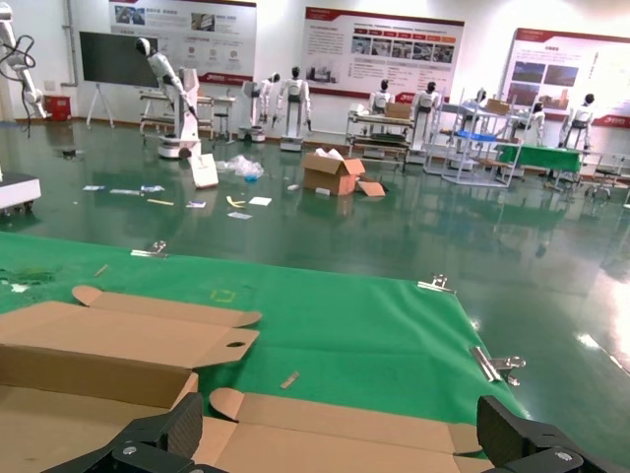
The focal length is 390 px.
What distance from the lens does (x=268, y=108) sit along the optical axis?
242.91 inches

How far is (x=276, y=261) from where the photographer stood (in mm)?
2665

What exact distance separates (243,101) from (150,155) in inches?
69.51

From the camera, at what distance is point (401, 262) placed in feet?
9.305

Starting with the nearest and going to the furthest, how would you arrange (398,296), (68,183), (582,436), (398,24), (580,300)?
(398,296) → (582,436) → (580,300) → (68,183) → (398,24)

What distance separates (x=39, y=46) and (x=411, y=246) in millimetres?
6437

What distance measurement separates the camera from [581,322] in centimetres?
217.4

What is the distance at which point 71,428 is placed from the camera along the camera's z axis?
1.263ft

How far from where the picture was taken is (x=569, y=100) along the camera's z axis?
550.6cm

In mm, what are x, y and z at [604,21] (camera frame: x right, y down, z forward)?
(3942, -2985, 5231)

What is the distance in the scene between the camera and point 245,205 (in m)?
3.746

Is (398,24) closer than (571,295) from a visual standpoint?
No

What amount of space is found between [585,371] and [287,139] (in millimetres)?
5214

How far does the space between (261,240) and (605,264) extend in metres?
2.801

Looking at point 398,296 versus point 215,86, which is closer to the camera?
point 398,296

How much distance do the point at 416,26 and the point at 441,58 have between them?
58.5 centimetres

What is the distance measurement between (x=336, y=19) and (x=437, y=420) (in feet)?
20.390

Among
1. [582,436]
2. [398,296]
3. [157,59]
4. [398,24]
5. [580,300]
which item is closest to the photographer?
[398,296]

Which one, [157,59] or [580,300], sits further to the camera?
[157,59]

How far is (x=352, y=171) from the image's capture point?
428.5 cm

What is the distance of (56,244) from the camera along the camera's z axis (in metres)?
0.796

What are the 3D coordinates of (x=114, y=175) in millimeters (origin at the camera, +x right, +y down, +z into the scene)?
(-2202, -688, 4169)

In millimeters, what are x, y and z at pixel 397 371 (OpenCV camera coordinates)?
(108, 179, 518)
